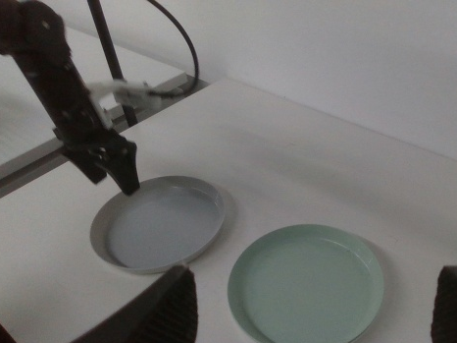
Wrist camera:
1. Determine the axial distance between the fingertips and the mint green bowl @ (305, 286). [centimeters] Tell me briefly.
It's 36 cm.
